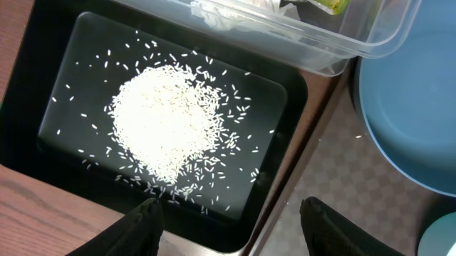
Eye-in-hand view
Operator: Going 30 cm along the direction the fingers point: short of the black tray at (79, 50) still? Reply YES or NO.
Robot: NO
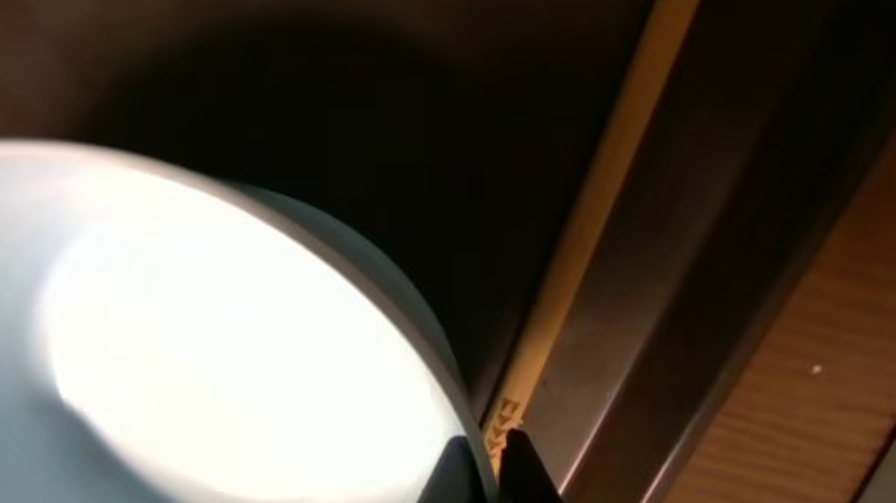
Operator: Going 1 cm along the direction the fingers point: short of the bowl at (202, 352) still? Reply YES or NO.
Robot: YES
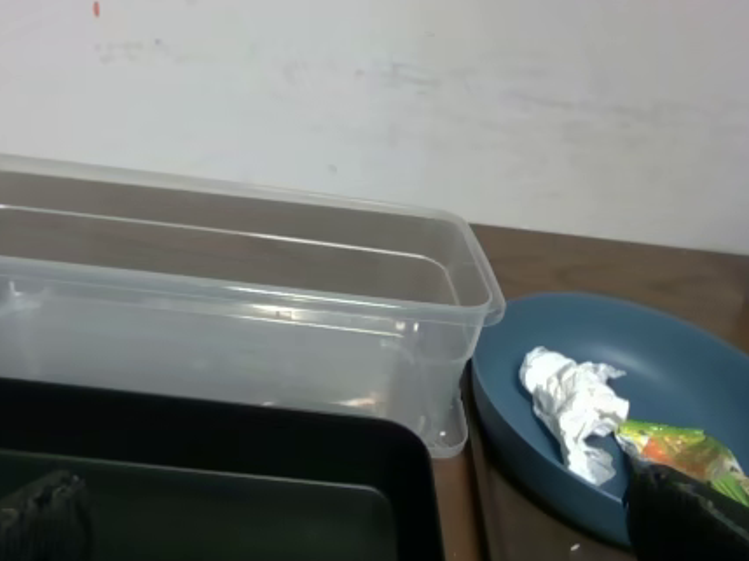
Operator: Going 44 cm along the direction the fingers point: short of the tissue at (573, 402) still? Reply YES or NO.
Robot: NO
